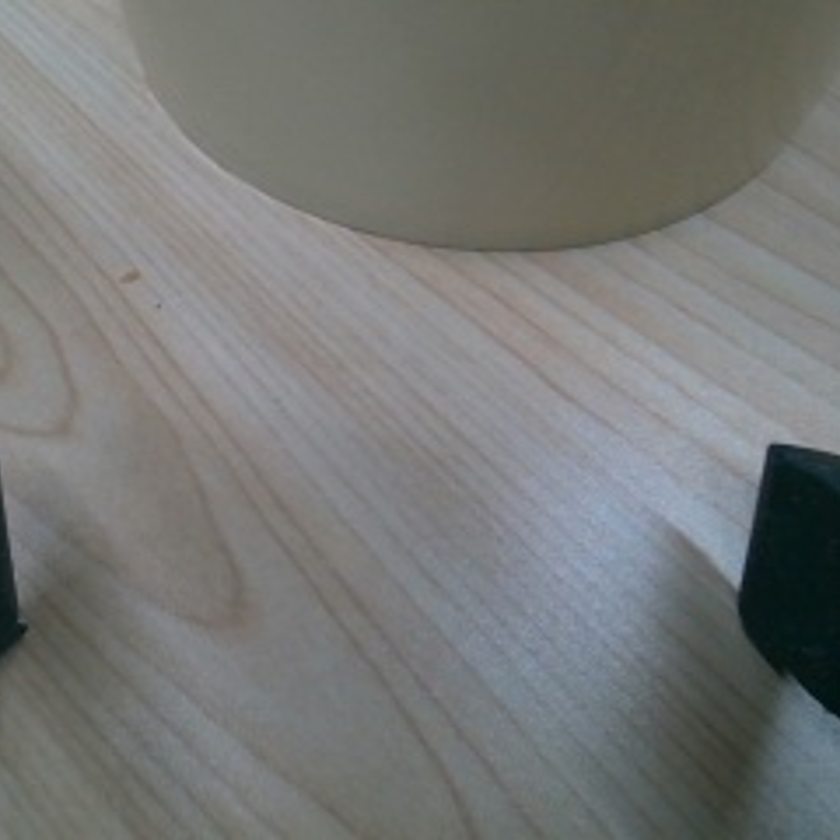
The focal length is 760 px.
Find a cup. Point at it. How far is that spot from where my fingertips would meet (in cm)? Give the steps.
Where the fingertips would meet: at (370, 464), depth ≈ 11.2 cm
Cup: at (467, 124), depth ≈ 10.2 cm
Ahead = object depth − fingertip depth = 10.2 − 11.2 = -1.0 cm
Right of the fingertips ≈ 1.2 cm
Down from the fingertips ≈ -4.6 cm
Total distance = √(ahead² + right² + down²) = √((-1.0)² + 1.2² + (-4.6)²) = 4.9 cm
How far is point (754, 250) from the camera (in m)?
0.122
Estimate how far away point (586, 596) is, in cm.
9.7
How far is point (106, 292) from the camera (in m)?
0.118
